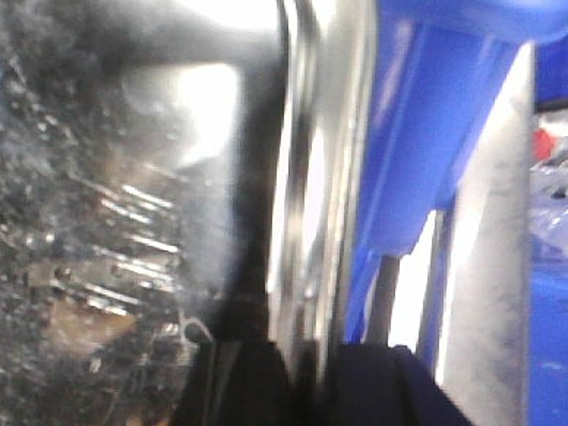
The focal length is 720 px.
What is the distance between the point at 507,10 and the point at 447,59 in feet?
0.104

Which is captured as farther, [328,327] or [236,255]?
[236,255]

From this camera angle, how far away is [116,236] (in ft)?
0.498

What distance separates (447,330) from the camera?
329mm

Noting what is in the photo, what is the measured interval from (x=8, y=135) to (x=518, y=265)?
10.41 inches

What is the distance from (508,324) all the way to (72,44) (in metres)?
0.246

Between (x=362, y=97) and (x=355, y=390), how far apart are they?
0.054 m

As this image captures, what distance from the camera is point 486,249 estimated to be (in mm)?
356

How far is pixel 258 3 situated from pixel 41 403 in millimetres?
96

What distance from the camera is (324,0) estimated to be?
13.1 centimetres

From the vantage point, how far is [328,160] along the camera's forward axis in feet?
0.438

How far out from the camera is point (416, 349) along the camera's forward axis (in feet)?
1.117

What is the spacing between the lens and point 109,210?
0.151m

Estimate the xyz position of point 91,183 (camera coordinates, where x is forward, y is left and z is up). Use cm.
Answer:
(15.0, 3.9, 0.6)

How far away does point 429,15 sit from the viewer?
223 mm

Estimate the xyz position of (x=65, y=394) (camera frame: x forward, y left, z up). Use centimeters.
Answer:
(16.0, 4.7, -3.9)

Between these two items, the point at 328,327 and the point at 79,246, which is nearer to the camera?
the point at 328,327

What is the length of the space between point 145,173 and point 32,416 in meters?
0.059

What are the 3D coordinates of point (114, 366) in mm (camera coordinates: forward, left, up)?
(159, 36, -33)

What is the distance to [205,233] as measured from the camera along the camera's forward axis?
0.151m
